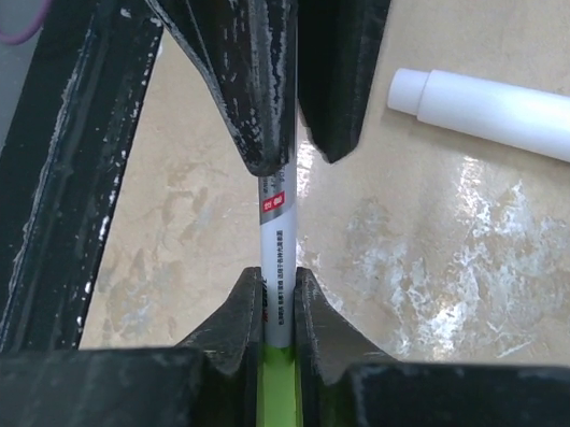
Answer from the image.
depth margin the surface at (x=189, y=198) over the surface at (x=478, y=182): 1.7 in
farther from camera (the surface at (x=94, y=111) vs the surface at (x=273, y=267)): the surface at (x=94, y=111)
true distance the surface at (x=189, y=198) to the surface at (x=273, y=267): 7.7 in
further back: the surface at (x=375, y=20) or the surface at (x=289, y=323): the surface at (x=289, y=323)
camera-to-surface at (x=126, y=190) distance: 12.4 in
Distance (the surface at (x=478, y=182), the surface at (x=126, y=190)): 9.5 in
